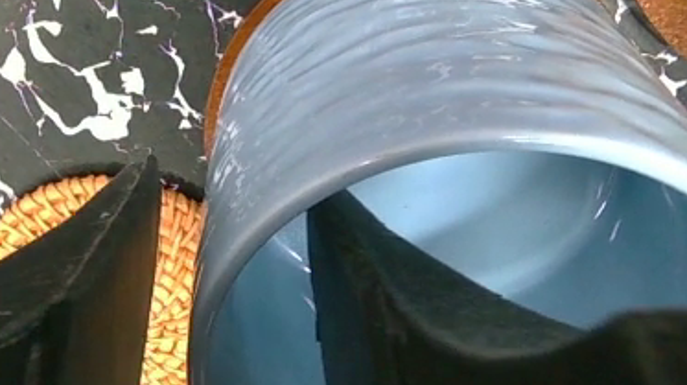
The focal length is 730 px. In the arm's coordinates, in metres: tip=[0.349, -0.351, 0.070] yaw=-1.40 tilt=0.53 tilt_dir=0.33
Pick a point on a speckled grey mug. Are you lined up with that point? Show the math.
Speckled grey mug: pixel (430, 72)
Where the gripper would land: (229, 179)
Error right in the image ≈ 0.033 m
Error up in the image ≈ 0.036 m
Image right, in the arm's axes = (cos(yaw), sin(yaw)) = (cos(-1.40), sin(-1.40)) = (0.170, -0.985)
Image up, in the arm's axes = (-sin(yaw), cos(yaw)) = (0.985, 0.170)
Move = error right × image right + error up × image up = 0.033 × (0.170, -0.985) + 0.036 × (0.985, 0.170) = (0.041, -0.026) m
New position = tip + move = (0.349, -0.351) + (0.041, -0.026) = (0.390, -0.377) m
Length of the move = √(0.041² + (-0.026)²) = 0.049 m
Lined up (within 0.02 m)? 0.049 ≥ 0.02, so no
